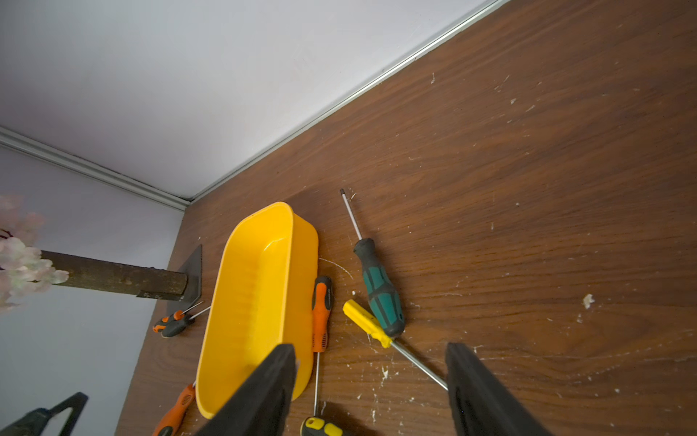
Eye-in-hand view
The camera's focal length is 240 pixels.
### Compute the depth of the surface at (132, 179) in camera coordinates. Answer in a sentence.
The distance from the camera to the surface at (132, 179) is 27.5 inches.

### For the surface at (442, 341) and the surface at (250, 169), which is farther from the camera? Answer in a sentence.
Seen from the camera, of the surface at (442, 341) and the surface at (250, 169) the further one is the surface at (250, 169).

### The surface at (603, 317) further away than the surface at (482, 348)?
no

